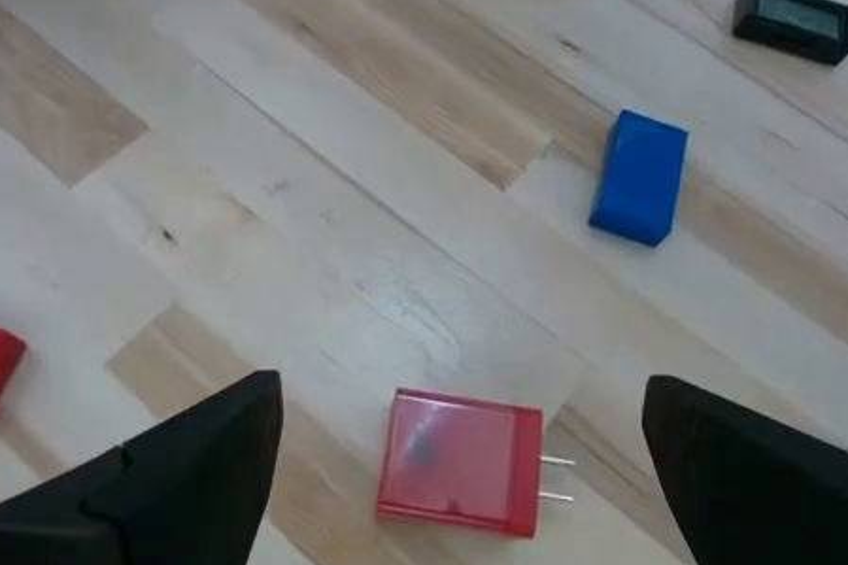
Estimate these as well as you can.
Prompt: up/down in my cam frame to face the red plug-like block
Response: Down.

